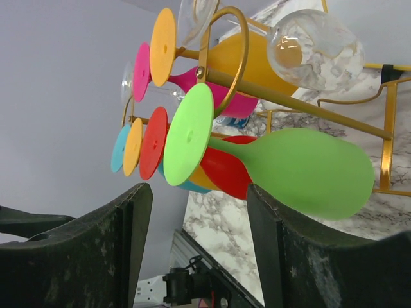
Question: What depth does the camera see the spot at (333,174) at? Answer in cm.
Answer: 20

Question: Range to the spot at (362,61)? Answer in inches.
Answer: 10

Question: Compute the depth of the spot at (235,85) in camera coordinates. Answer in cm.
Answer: 16

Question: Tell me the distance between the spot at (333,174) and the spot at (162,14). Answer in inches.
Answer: 9

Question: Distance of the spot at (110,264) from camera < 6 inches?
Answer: Yes

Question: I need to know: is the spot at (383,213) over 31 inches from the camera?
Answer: No

